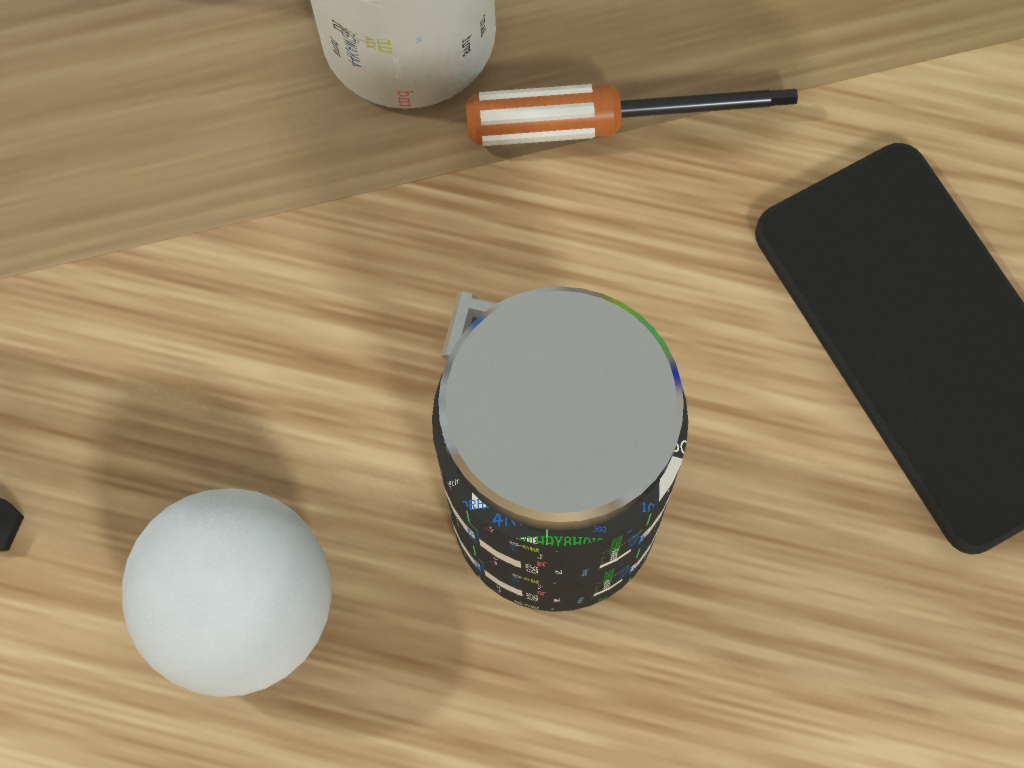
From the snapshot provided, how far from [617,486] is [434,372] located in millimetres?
170

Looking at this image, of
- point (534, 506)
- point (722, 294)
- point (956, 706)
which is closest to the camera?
point (534, 506)

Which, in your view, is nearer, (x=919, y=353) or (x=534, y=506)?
(x=534, y=506)

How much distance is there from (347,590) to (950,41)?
0.30 m

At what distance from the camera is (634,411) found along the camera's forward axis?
1.424 feet

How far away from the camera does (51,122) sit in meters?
0.62

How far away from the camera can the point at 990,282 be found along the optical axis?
584 millimetres

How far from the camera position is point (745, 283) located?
1.948 ft

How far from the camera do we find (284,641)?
1.668 ft

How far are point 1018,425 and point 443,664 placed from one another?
21.5 cm

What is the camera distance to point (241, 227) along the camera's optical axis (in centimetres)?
60.3

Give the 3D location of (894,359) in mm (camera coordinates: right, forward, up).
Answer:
(134, 576, 9)

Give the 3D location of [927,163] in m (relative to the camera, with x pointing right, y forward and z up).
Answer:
(0.152, 0.599, 0.080)

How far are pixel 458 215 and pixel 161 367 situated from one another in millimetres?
121

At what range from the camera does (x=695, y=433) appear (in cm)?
57.8

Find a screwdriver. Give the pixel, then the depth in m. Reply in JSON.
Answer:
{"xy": [588, 111], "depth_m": 0.593}

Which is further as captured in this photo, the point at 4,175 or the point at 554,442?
the point at 4,175

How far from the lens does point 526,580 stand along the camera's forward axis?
0.50 meters

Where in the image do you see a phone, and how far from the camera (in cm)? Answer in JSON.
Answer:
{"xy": [914, 332], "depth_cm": 57.9}
